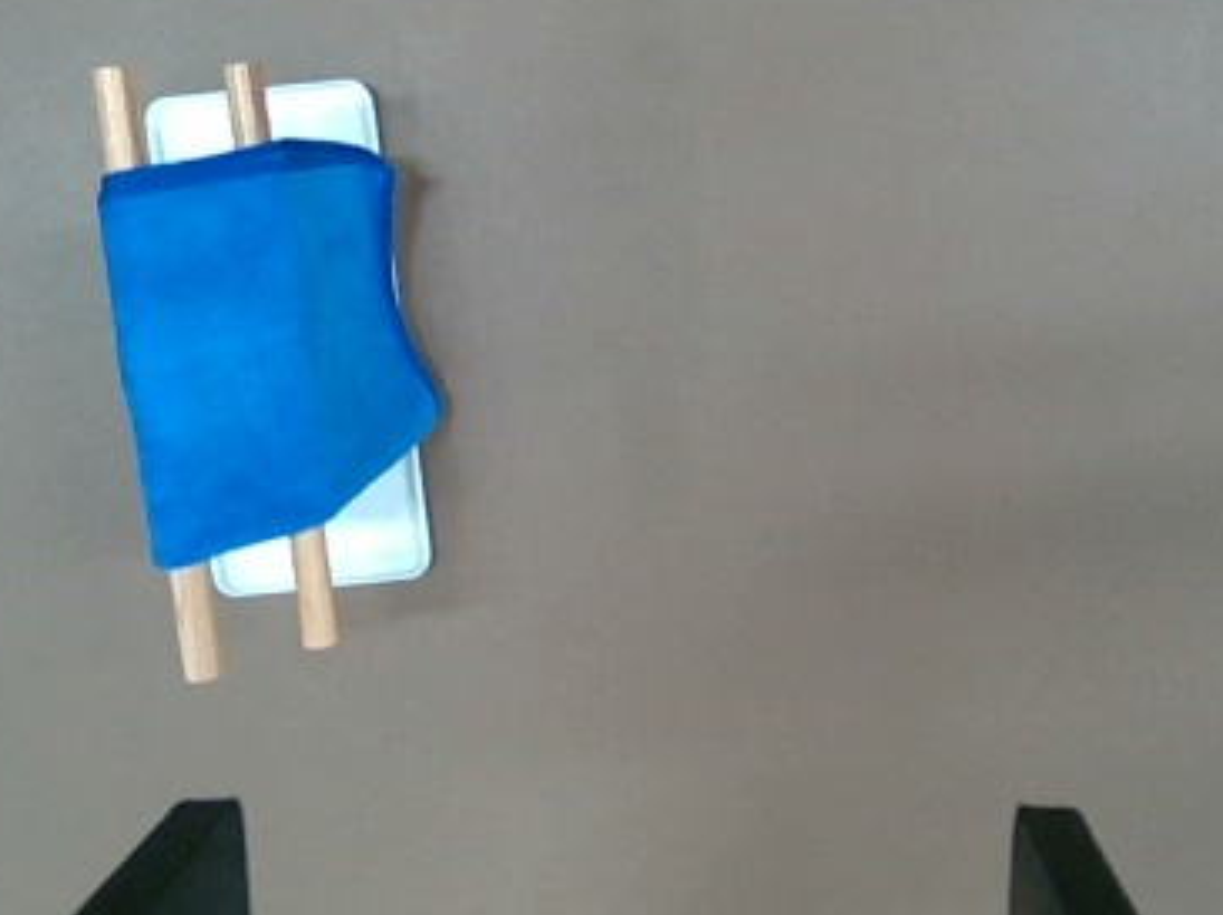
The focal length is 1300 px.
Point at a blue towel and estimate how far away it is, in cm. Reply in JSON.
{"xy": [279, 387], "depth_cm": 51.8}
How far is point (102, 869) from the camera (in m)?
0.65
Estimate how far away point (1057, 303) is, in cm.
64.3
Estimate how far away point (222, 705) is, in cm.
64.6
